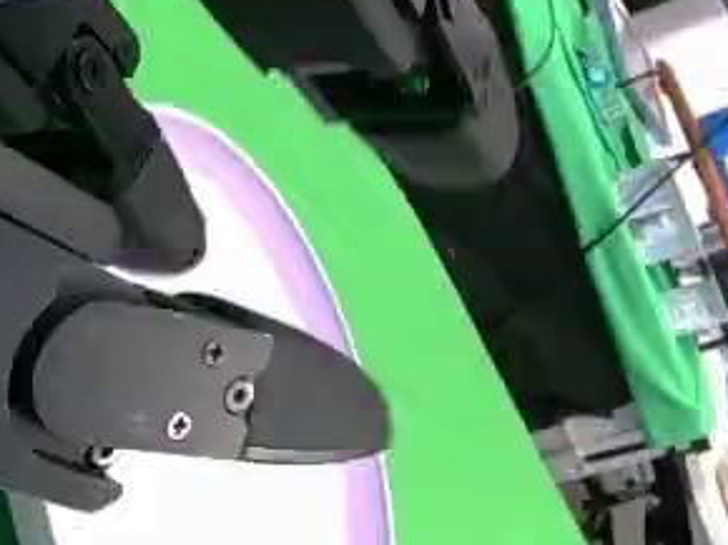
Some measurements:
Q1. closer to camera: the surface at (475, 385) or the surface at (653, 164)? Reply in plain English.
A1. The nearer one is the surface at (475, 385).

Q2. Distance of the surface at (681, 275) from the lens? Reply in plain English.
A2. Close to 105.7 cm.

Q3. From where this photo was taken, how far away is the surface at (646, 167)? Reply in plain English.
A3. The surface at (646, 167) sits about 97.0 cm away.

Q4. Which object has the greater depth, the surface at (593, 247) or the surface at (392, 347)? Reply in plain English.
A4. The surface at (593, 247) is deeper.

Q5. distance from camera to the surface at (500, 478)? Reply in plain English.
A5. About 59.3 cm.

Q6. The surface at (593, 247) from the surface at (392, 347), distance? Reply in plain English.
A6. Roughly 51.0 cm in a straight line.

